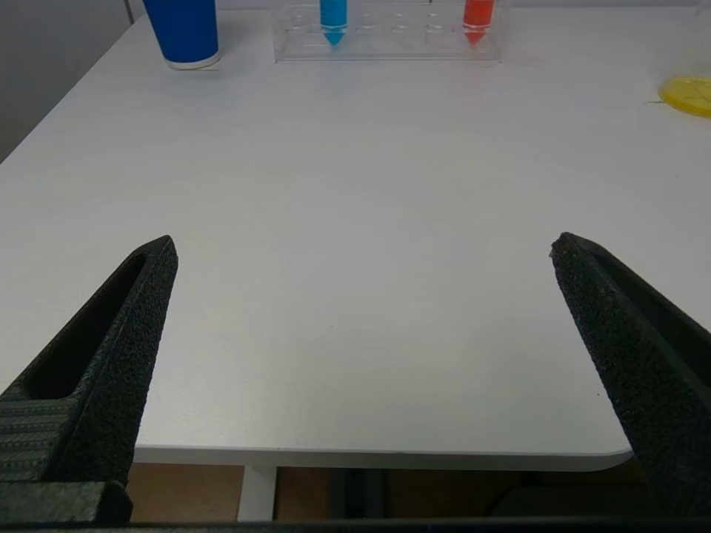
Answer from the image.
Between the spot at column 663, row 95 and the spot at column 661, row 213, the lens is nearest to the spot at column 661, row 213.
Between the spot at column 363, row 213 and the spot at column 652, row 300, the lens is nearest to the spot at column 652, row 300.
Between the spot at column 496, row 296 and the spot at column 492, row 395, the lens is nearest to the spot at column 492, row 395.
